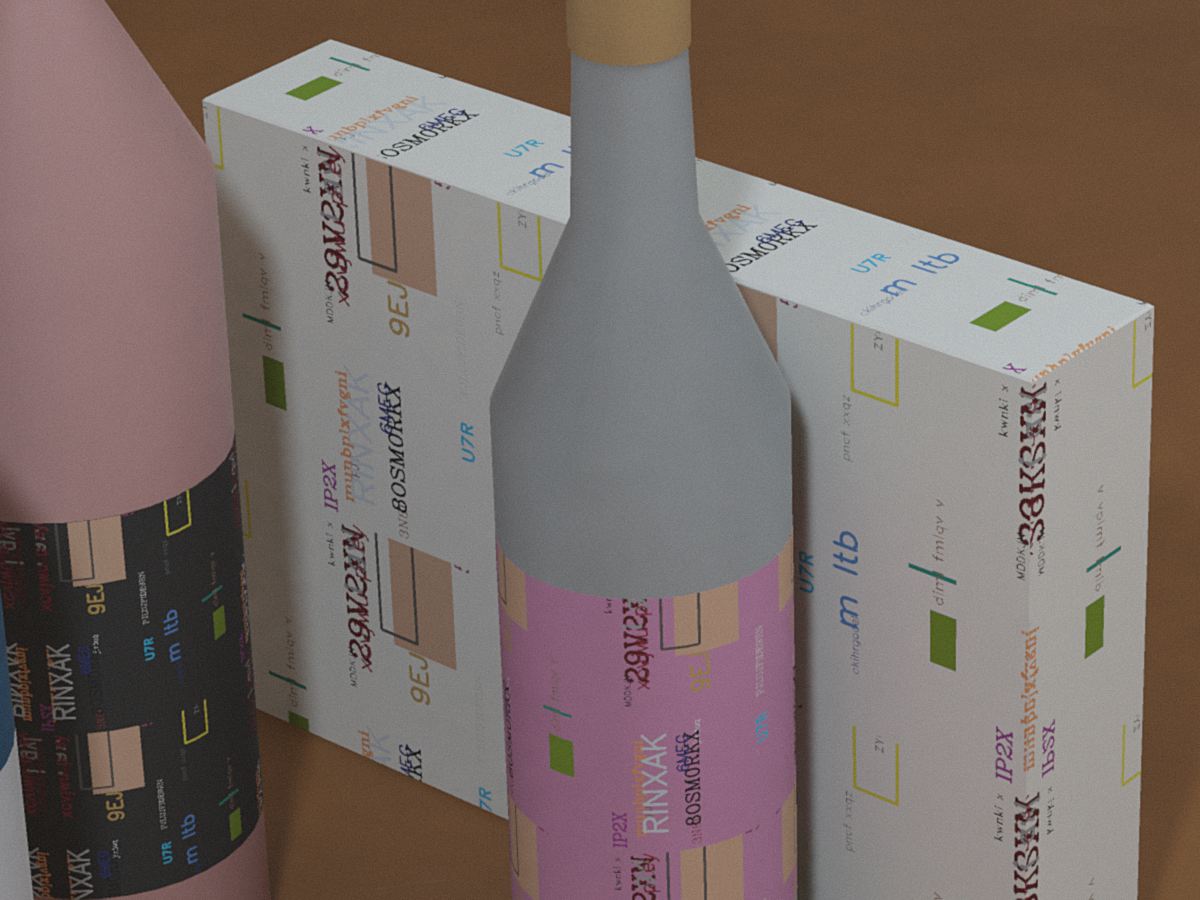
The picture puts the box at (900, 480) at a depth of 119.2cm.
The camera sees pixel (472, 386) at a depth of 128.7cm.
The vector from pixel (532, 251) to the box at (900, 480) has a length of 12.7cm.
